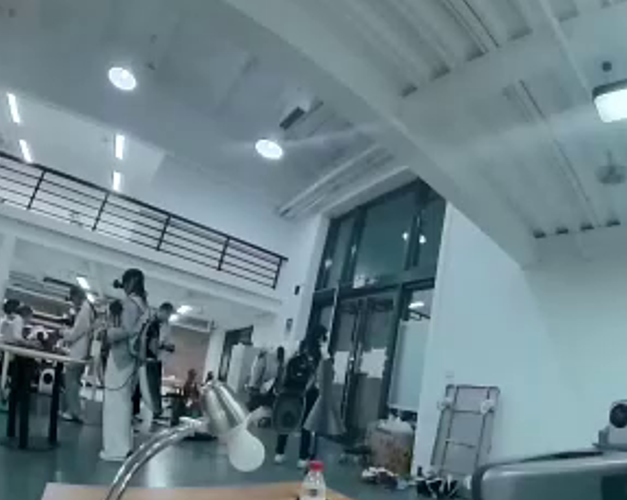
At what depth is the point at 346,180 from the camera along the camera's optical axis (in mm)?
6039

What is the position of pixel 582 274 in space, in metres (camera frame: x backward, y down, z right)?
(-2.315, 0.060, 2.315)

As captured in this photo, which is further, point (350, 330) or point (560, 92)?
point (350, 330)

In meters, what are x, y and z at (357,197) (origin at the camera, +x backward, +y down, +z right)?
(-6.133, -0.934, 0.735)

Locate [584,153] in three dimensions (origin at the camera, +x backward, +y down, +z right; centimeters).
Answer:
(-177.4, -78.9, 167.1)

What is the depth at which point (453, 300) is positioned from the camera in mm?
3435

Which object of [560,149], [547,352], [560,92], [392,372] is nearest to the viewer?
[560,92]

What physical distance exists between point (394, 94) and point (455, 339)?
2.441m

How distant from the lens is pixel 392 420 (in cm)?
363.0

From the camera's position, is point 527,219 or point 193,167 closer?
point 527,219

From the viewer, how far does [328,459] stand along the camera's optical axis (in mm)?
3638

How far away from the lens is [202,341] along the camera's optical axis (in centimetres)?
619.9

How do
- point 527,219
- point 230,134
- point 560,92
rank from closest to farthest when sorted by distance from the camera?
1. point 560,92
2. point 527,219
3. point 230,134

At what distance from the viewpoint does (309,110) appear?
16.733 ft

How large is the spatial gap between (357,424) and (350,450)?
0.501 meters

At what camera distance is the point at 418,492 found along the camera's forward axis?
7.859ft

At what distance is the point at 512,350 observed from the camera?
2.578m

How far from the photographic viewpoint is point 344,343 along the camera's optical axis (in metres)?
5.188

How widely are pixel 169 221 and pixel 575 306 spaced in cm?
626.1

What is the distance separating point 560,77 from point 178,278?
6.073m

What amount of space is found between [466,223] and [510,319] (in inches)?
55.49

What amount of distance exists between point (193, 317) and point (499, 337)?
533.4 cm

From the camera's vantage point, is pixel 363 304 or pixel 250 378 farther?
pixel 250 378
